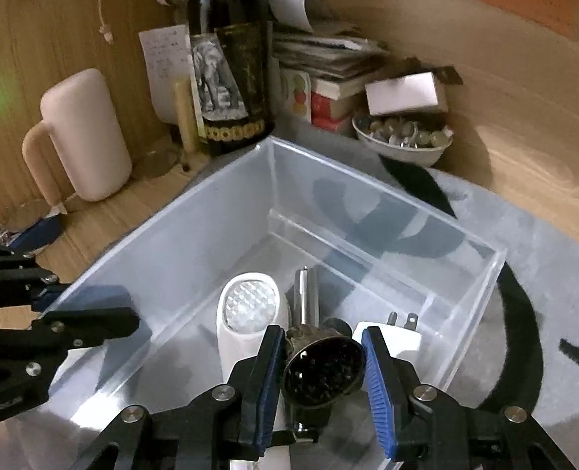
[request] Distance of the point at (425, 85) from the lens? Tell me briefly.
[reply] 241 millimeters or so.
[request] Give me the range from the camera to the point at (486, 323). Tell me briefly.
[reply] Estimated at 174 millimeters.
[request] From where the camera sits, does the point at (358, 95) lie nearer than the point at (456, 210)? Write 1 for yes and 0 for no.
[reply] 0
